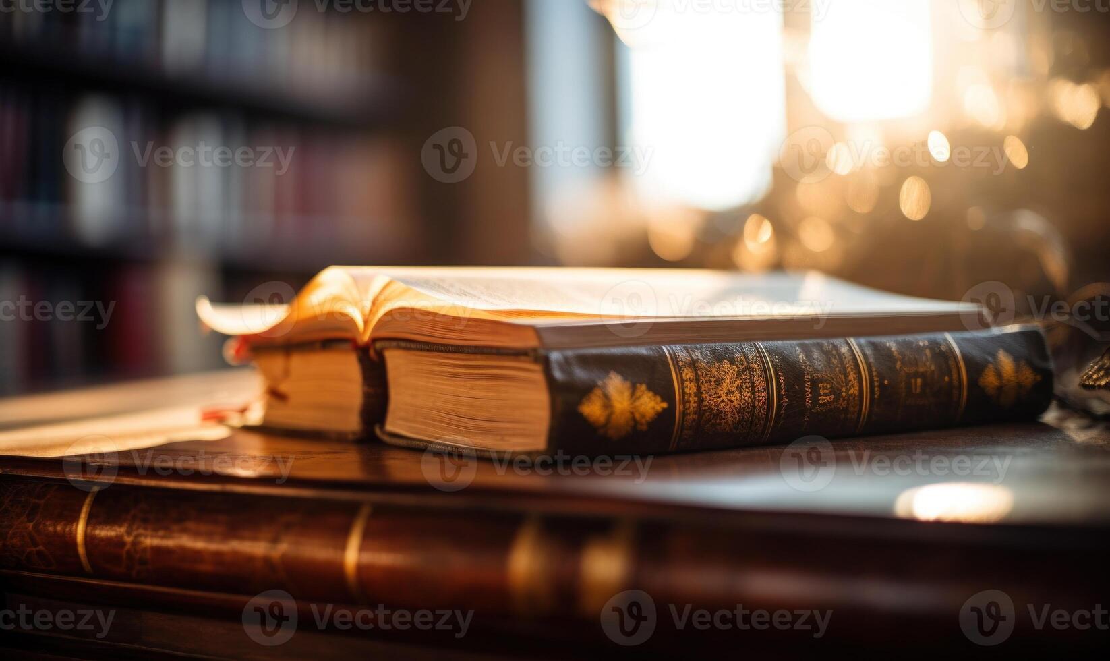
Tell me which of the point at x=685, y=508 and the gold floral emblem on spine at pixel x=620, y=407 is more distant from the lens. gold floral emblem on spine at pixel x=620, y=407
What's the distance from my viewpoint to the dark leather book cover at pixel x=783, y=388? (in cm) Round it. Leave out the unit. 40
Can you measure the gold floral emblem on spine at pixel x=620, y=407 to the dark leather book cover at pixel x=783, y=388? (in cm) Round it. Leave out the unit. 7
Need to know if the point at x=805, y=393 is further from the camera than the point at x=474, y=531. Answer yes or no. yes
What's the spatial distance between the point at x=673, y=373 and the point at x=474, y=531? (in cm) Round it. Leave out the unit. 9
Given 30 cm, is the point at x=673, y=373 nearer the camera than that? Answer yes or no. no
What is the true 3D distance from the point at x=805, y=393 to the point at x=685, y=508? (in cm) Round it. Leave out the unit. 12
